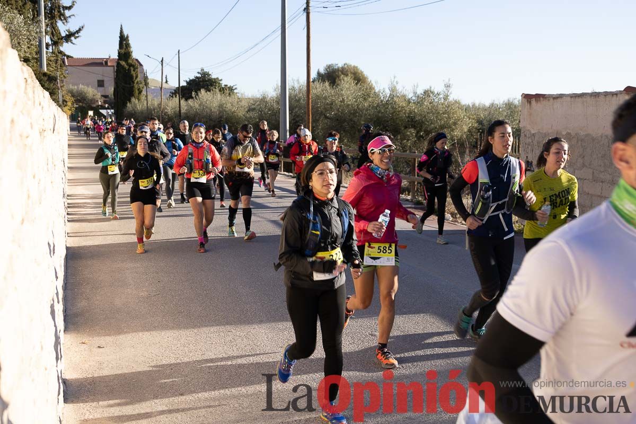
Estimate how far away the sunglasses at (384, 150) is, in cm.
547.7
